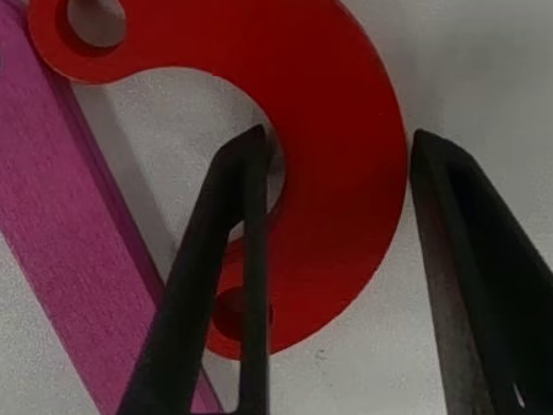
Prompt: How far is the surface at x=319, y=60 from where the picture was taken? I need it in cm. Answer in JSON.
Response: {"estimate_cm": 9.8}

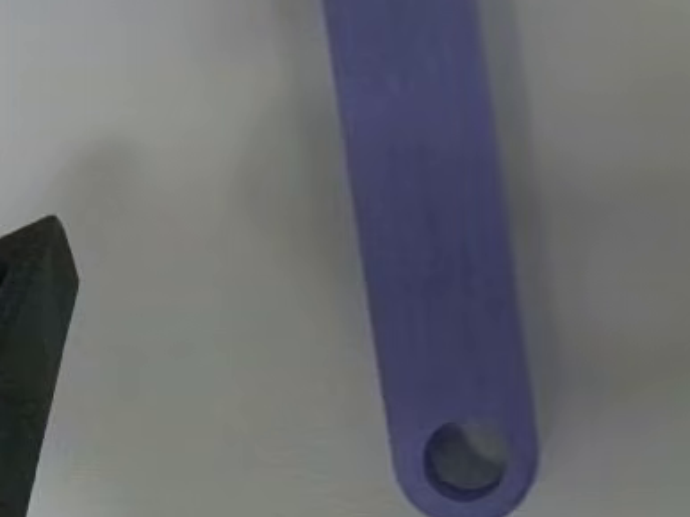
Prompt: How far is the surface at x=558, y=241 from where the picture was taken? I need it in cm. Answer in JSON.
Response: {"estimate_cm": 14.3}

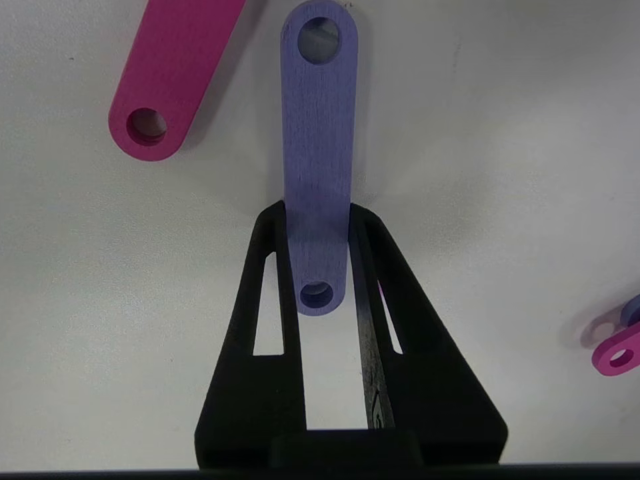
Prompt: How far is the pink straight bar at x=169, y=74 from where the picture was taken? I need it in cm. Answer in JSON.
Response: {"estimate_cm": 9.6}

